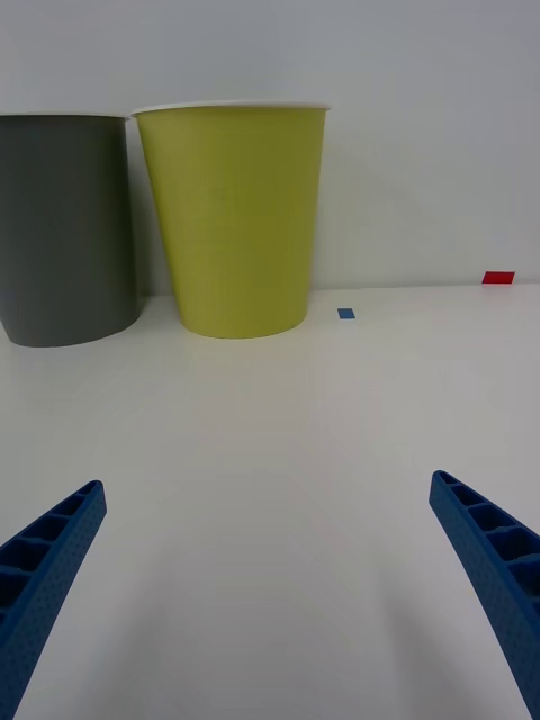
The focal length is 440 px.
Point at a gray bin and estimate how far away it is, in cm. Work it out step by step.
Location: (66, 241)
Edge pixels: (69, 115), (69, 344)
Span in pixels = 344 - 115 = 229 px
True span ≈ 23.2 cm
Depth = focal length · true span / span in pixels = 440 · 23.2 / 229 = 44.6 cm
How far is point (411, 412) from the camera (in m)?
0.36
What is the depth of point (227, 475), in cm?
29.5
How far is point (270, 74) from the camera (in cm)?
53.5
